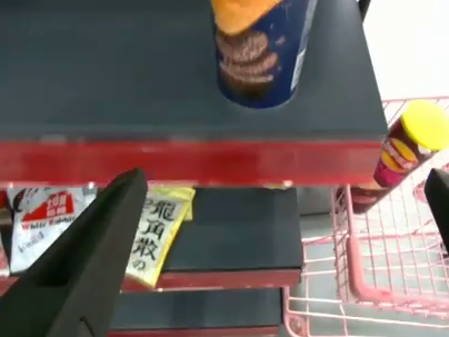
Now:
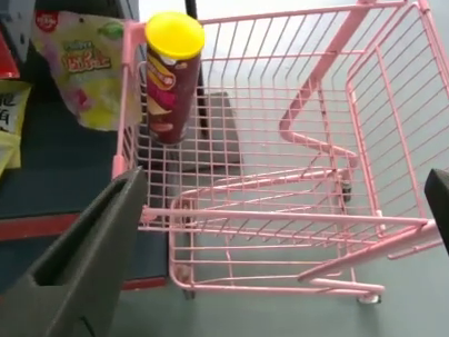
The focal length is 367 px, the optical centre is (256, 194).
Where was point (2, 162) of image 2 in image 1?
[180, 215]
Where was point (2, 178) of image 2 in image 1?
[179, 231]
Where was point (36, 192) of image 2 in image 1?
[209, 247]
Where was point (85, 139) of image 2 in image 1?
[250, 195]
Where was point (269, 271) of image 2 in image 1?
[376, 327]
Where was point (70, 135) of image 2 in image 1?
[237, 190]
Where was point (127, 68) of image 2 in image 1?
hidden
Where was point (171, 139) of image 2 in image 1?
[363, 209]
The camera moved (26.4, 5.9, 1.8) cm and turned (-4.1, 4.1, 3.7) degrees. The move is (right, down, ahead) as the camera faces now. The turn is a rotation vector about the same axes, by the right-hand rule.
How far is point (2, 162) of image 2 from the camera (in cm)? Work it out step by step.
Match in image 1: (180, 215)
Lens distortion: small
With the camera's turn undone = (180, 215) rotated by (4.1, -4.1, -3.7) degrees = (153, 195)
Parallax in x = 153 - 2 = 151 px
Pixels from centre = 153 - 256 = -103 px
Depth = (focal length * move right - pixels from centre * move ahead) / parallax = (367 * 26.4 - (-103) * 1.8) / 151 = (9688.8 - (-185.4)) / 151 = 9874.2 / 151 = 65.4 cm
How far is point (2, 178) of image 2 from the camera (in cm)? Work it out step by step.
Match in image 1: (179, 231)
Lens distortion: small
With the camera's turn undone = (179, 231) rotated by (4.1, -4.1, -3.7) degrees = (153, 211)
Parallax in x = 153 - 2 = 151 px
Pixels from centre = 153 - 256 = -103 px
Depth = (focal length * move right - pixels from centre * move ahead) / parallax = (367 * 26.4 - (-103) * 1.8) / 151 = (9688.8 - (-185.4)) / 151 = 9874.2 / 151 = 65.4 cm
